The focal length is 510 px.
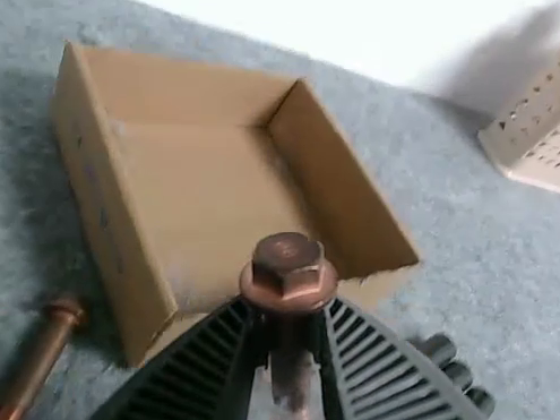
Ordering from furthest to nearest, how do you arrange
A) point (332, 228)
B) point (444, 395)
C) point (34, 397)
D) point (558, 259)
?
point (558, 259) → point (332, 228) → point (34, 397) → point (444, 395)

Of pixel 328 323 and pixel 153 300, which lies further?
pixel 153 300

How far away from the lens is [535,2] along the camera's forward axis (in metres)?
0.520

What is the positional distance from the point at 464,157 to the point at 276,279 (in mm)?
466

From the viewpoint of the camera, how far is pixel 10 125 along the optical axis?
27.7cm

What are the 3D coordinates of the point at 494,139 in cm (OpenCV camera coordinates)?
(24.1, -7.9, 56.3)

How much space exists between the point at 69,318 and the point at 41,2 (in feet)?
0.800

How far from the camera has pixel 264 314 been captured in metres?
0.114

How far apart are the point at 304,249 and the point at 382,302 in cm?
22.2

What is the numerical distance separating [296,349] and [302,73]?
389 mm

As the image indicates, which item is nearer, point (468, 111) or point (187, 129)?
point (187, 129)

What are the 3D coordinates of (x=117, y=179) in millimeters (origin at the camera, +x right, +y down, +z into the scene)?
(-67, -13, 217)

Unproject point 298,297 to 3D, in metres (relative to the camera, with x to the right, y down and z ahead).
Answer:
(0.004, 0.019, 0.111)

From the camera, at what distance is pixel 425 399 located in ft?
0.282

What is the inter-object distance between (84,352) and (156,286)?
2.09 inches

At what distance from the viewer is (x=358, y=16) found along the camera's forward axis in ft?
1.568

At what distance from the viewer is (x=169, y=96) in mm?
310

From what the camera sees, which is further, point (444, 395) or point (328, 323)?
point (328, 323)

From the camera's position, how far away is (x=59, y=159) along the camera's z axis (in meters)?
0.276

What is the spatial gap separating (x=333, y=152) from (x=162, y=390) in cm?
24.7

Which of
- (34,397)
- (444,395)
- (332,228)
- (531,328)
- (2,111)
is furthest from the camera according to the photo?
(531,328)

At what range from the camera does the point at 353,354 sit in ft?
0.324

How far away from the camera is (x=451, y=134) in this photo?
549 mm
